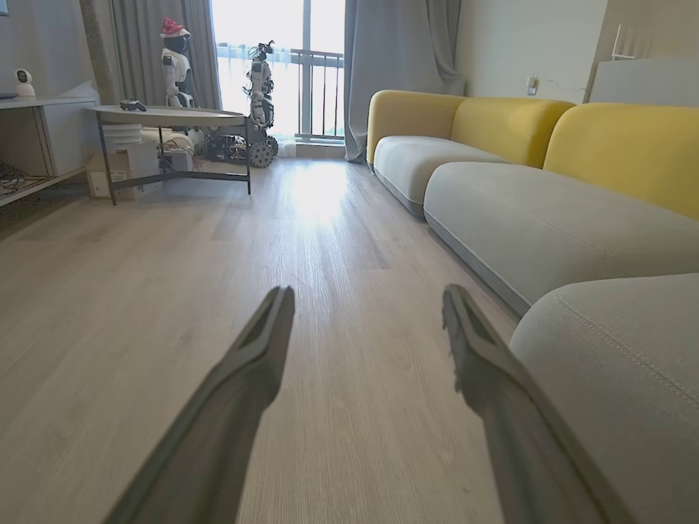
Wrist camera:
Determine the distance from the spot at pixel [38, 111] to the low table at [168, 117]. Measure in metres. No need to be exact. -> It comes to 0.51 metres.
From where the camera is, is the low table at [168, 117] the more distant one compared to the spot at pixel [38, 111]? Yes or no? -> Yes
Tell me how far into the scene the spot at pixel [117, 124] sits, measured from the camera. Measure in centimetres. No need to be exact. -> It's about 186 centimetres away.
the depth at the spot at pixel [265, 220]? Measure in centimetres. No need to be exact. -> Depth: 188 centimetres.
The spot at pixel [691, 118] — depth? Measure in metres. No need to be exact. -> I'd estimate 1.08 metres.
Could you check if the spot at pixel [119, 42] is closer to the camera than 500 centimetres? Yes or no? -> Yes
